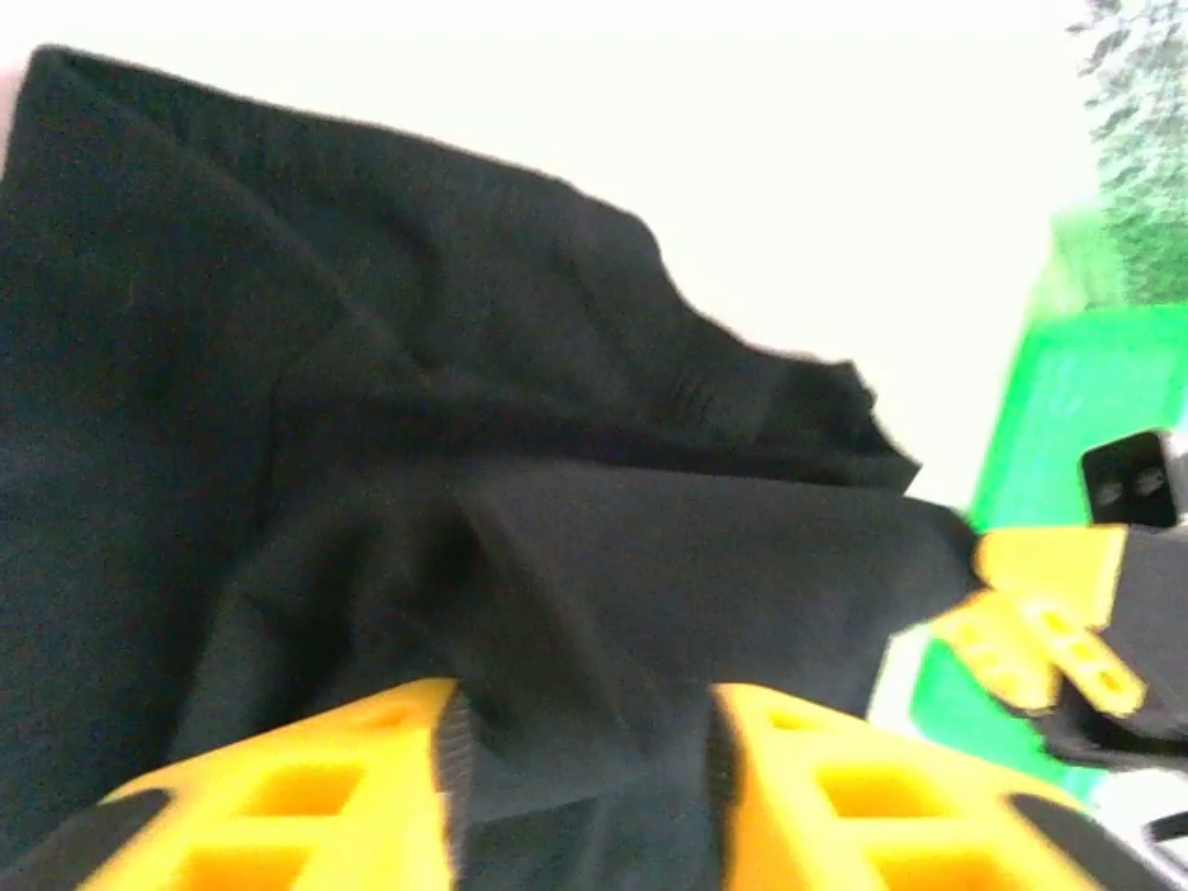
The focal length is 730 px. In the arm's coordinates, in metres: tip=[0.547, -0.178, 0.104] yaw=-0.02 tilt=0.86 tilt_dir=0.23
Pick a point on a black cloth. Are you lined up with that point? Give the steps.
Black cloth: pixel (368, 409)
Where the gripper would land if lowered straight down: (336, 579)
Error right in the picture ≈ 0.012 m
Error up in the picture ≈ 0.029 m
Picture right, in the arm's axes = (cos(yaw), sin(yaw)) = (cos(-0.02), sin(-0.02)) = (1.000, -0.020)
Picture up, in the arm's axes = (-sin(yaw), cos(yaw)) = (0.020, 1.000)
Move = error right × picture right + error up × picture up = 0.012 × (1.000, -0.020) + 0.029 × (0.020, 1.000) = (0.013, 0.029) m
Target = tip + move = (0.547, -0.178) + (0.013, 0.029) = (0.560, -0.149) m
Distance to move = √(0.013² + 0.029²) = 0.032 m
Lined up (within 0.02 m)? 0.032 ≥ 0.02, so no
